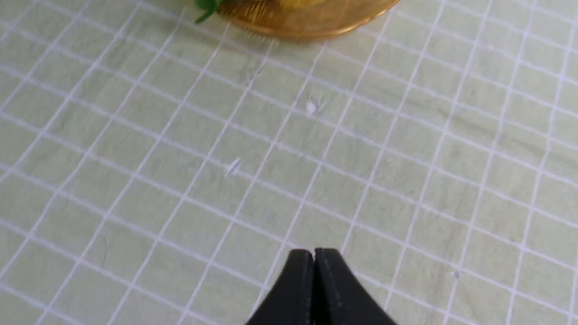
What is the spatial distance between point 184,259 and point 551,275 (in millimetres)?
308

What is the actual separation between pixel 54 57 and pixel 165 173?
168mm

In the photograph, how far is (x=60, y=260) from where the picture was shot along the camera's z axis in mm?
345

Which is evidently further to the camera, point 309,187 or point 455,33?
point 455,33

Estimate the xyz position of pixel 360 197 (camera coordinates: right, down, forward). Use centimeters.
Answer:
(6.4, 3.1, 37.8)

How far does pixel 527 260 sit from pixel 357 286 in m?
0.333

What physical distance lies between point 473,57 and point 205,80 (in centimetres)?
27.8

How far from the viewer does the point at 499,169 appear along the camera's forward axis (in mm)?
395

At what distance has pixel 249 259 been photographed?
1.151 ft

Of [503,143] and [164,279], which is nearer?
[164,279]

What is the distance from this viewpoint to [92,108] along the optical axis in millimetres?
402

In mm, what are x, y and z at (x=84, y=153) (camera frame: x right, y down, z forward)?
(-181, -8, 384)

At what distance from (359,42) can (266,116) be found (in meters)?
0.131

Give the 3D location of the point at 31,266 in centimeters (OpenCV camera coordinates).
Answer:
(-20.4, 8.3, 34.2)

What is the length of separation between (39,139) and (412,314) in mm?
356

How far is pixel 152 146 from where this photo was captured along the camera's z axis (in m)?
0.390

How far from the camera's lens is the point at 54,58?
422 mm

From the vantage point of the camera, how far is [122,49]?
1.410ft

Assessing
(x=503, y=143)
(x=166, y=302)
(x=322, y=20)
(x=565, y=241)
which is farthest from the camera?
(x=322, y=20)

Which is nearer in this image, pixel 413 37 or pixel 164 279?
pixel 164 279

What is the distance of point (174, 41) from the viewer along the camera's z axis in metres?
0.436

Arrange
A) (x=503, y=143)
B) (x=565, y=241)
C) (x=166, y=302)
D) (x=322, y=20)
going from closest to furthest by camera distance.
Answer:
1. (x=166, y=302)
2. (x=565, y=241)
3. (x=503, y=143)
4. (x=322, y=20)

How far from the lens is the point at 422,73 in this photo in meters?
0.436
